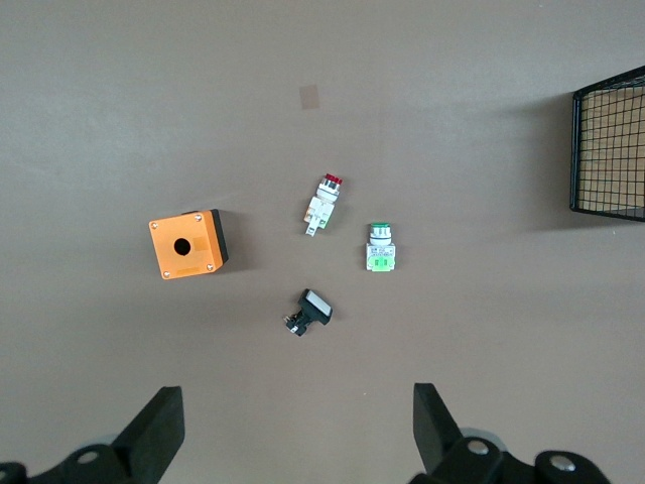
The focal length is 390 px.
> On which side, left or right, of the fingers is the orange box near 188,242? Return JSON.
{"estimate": "left"}
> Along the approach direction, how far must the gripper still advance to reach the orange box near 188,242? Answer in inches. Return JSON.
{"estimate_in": 12.9}
